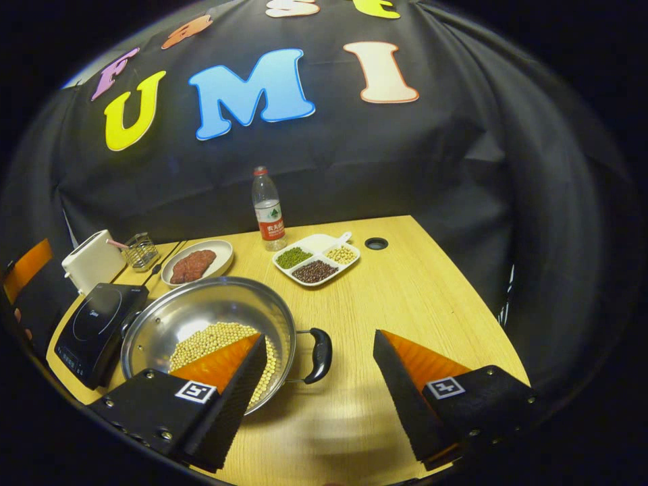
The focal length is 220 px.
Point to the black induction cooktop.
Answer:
(98,322)

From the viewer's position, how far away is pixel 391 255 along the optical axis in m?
0.439

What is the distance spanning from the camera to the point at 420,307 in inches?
11.91

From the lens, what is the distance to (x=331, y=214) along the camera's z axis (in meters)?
0.610

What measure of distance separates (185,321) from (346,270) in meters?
0.317

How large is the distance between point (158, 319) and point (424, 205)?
70.3cm

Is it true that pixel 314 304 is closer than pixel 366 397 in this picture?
No

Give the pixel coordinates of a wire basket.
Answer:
(140, 252)

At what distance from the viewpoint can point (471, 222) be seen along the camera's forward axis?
54.6 cm

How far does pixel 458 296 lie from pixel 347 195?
40.5 centimetres

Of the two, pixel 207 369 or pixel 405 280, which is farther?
pixel 405 280

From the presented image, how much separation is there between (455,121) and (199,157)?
0.753m

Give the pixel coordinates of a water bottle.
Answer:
(268, 209)

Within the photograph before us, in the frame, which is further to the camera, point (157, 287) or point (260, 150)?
point (260, 150)

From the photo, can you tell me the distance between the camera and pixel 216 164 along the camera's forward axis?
532 millimetres

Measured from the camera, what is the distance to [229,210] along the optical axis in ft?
1.977

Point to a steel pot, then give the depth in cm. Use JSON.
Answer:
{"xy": [185, 316], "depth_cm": 29.3}

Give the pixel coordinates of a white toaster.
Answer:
(91,260)

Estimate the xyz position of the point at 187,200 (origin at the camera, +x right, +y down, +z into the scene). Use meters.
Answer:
(-0.431, -0.156, 0.580)

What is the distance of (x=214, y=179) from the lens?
1.813ft

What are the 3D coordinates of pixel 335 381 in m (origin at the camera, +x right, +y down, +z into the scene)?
(0.016, 0.190, 0.212)

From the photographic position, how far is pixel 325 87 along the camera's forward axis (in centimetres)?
42.8
